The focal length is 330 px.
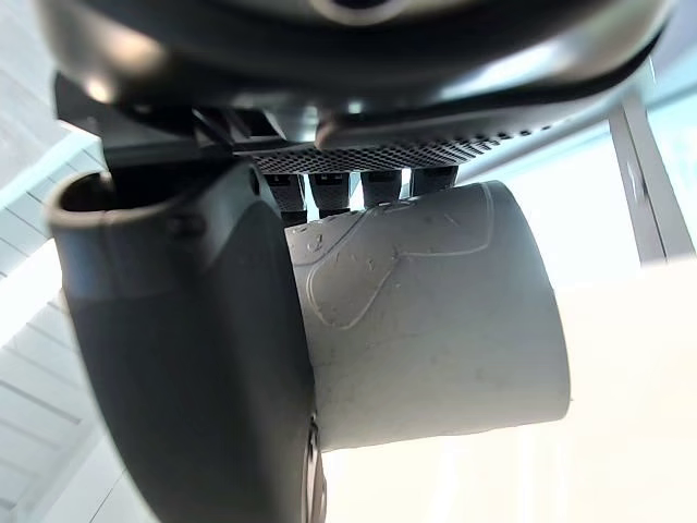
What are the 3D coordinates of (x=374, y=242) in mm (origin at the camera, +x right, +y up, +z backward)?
(6, 7, -98)

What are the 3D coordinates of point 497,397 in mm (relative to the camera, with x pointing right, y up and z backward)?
(37, -34, -86)

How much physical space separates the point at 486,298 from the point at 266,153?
0.215ft

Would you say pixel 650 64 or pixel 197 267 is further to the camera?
pixel 650 64

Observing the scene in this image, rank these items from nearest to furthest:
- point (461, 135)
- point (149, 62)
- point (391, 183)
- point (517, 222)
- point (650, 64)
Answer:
point (149, 62) < point (461, 135) < point (517, 222) < point (391, 183) < point (650, 64)

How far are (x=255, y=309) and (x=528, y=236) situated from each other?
73 millimetres

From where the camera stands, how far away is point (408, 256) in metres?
0.09

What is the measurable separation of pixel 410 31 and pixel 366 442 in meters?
0.09

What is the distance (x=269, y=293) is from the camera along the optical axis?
6.7 cm

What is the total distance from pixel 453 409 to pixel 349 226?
0.06 m

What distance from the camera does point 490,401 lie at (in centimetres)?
8.6

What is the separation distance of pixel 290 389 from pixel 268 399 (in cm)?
1.0

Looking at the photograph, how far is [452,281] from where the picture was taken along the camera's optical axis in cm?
9.0

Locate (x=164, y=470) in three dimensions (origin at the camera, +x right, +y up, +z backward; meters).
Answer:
(-0.032, -0.035, -0.055)

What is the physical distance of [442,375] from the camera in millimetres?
87

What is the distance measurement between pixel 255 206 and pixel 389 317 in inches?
1.79

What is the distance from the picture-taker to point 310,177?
0.395ft

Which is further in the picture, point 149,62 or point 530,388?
point 530,388

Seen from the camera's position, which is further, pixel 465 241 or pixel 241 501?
pixel 465 241

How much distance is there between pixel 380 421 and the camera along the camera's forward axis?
0.09 meters

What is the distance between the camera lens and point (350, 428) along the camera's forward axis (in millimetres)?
87

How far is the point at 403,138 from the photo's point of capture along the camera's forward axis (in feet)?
0.21

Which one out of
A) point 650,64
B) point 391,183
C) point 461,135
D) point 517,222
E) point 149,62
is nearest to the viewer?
point 149,62
